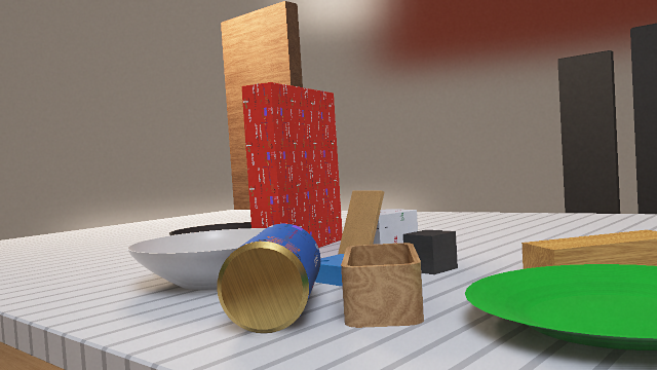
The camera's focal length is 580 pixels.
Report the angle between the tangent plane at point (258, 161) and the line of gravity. 0 degrees
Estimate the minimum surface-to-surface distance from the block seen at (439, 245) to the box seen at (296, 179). 179 mm
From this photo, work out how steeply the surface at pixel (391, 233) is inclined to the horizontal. 90 degrees
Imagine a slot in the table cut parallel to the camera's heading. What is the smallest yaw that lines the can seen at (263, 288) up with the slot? 4 degrees
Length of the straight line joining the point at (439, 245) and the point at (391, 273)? 187 mm
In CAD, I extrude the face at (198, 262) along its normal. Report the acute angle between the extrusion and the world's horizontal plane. 39 degrees
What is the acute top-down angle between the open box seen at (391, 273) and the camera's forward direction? 5 degrees
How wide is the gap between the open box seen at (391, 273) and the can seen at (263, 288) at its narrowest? 23 mm
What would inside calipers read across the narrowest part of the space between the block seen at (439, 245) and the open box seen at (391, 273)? 72 mm
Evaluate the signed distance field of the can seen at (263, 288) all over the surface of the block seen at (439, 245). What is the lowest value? 118 mm
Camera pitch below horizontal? 2 degrees
